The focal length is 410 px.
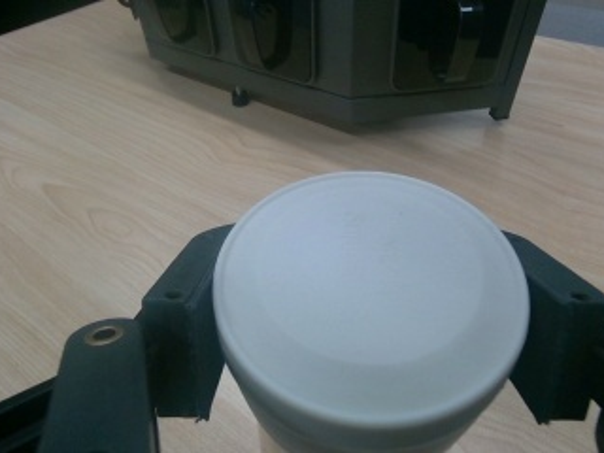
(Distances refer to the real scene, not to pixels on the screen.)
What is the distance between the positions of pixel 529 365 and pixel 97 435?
2.96 inches

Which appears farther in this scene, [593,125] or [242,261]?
[593,125]

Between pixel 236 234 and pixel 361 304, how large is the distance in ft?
0.096

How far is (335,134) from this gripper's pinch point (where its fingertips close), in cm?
32.7

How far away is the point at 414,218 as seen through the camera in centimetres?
8.7

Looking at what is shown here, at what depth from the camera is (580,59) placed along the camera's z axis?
515 millimetres

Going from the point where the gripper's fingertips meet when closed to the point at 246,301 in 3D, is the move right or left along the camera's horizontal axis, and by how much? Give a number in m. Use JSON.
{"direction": "left", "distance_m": 0.023}

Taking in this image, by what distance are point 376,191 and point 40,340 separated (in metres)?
0.272

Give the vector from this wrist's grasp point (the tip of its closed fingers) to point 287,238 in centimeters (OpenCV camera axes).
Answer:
(-1.6, -0.4, -2.8)

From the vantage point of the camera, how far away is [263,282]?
7.8cm

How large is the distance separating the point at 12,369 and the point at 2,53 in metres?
0.577

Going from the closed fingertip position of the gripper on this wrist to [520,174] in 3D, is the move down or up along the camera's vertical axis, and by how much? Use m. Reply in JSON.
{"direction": "up", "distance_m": 0.054}

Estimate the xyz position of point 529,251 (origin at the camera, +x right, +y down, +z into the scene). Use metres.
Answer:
(0.050, 0.006, 0.087)

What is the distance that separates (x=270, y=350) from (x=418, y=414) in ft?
0.083

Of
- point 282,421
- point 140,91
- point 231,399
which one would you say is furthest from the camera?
point 140,91

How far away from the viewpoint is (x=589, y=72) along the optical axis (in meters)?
0.490

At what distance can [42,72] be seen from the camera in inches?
22.70

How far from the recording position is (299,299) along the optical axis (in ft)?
0.248

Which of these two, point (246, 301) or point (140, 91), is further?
point (140, 91)

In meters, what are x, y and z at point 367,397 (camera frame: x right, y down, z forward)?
(0.010, 0.026, 0.063)

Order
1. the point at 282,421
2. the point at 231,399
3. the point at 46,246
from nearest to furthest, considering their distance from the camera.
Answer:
the point at 282,421
the point at 231,399
the point at 46,246

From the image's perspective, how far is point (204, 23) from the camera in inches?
16.07

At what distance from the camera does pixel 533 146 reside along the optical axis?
1.283 ft

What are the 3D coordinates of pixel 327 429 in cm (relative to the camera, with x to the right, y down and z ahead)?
(0.4, 3.1, 6.2)

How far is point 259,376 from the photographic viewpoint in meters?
0.067

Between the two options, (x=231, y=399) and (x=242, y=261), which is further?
(x=231, y=399)

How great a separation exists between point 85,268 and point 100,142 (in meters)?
0.181
